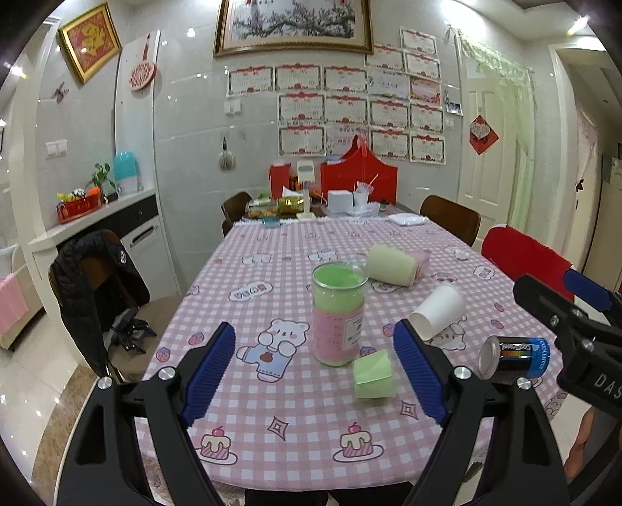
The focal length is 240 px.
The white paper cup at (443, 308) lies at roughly 13.2 inches from the camera.
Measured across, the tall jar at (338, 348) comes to 2.4 inches.
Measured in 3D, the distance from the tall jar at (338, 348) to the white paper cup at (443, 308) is 7.2 inches.
